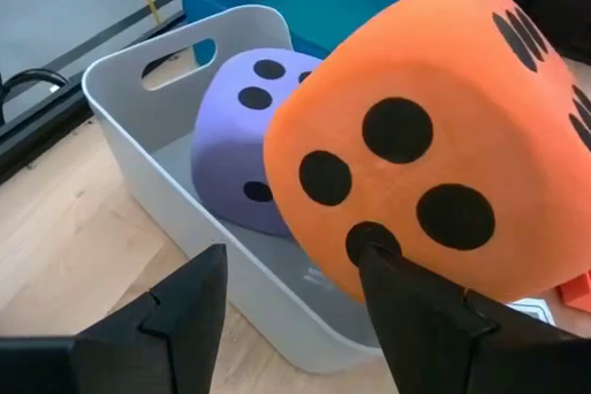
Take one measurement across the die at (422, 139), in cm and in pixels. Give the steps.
Real size ≈ 7.1 cm
Edge pixels: (350, 36), (530, 294)
Size in pixels = sqrt((530 - 350)^2 + (294 - 36)^2) = 315 px
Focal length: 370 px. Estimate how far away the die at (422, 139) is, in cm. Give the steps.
Depth = focal length * real size / size in pixels = 370 * 7.1 / 315 = 8.3 cm
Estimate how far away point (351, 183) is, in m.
0.094
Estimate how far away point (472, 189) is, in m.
0.078
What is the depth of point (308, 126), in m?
0.095
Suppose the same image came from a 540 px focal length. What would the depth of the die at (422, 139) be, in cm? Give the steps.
Depth = focal length * real size / size in pixels = 540 * 7.1 / 315 = 12.2 cm
